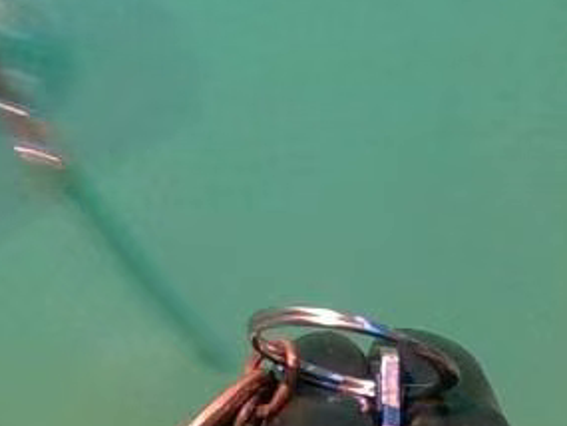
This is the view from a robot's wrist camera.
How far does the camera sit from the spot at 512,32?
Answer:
16.5 cm
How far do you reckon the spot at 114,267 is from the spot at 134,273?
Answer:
0.4 cm
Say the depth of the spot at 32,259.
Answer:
15.3 cm
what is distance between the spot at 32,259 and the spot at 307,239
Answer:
5.3 cm
